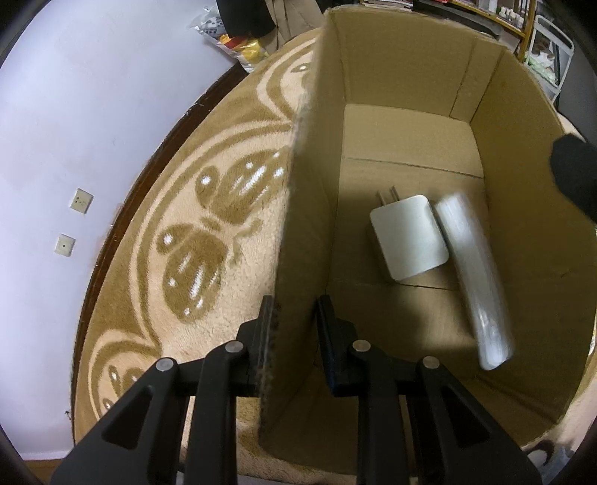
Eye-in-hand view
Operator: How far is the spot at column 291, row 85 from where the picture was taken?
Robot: 25.1 cm
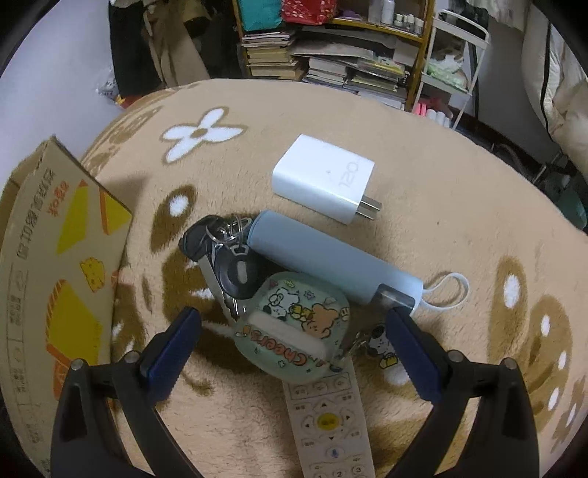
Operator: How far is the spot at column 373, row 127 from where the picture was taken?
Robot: 20.2 cm
